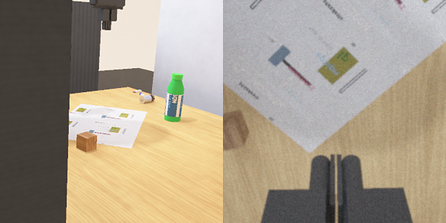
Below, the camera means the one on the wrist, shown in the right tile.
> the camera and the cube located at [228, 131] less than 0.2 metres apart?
No
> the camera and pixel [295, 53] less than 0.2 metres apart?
No
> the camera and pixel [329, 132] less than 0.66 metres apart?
Yes
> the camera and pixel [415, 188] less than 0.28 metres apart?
No
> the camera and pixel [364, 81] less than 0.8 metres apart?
Yes
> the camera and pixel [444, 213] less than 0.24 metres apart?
No
